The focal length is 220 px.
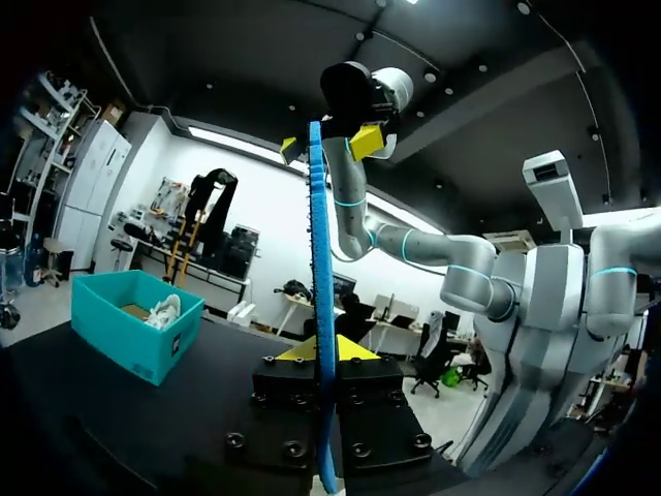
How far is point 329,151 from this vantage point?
0.485 meters

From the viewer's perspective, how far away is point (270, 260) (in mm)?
3157

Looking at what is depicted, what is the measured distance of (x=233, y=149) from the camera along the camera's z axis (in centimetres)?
297.3

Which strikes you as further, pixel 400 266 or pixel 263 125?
pixel 400 266

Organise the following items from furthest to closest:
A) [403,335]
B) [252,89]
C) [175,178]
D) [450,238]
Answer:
1. [403,335]
2. [175,178]
3. [252,89]
4. [450,238]

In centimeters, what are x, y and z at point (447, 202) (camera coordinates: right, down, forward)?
(231.9, -99.8, 372.5)

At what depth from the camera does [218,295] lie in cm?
286.2

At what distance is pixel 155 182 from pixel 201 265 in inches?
71.84

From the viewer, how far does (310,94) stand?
8.059 ft

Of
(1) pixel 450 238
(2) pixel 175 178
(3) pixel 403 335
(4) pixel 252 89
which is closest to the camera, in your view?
(1) pixel 450 238

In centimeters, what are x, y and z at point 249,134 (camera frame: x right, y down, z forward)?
(-119.7, -178.7, 279.5)

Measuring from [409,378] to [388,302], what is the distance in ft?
4.405

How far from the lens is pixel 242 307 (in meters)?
2.603

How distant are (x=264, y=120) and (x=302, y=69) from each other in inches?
42.18

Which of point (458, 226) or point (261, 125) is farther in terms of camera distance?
point (458, 226)

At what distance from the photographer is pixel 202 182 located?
2.044 m

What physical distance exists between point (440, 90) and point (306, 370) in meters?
2.526

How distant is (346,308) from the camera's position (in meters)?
2.133

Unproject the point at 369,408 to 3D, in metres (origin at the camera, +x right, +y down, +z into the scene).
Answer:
(0.014, 0.053, 0.060)

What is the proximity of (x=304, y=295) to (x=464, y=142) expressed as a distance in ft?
10.128

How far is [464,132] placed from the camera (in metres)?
2.063

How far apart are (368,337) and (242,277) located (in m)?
2.151

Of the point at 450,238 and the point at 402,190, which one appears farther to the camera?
the point at 402,190
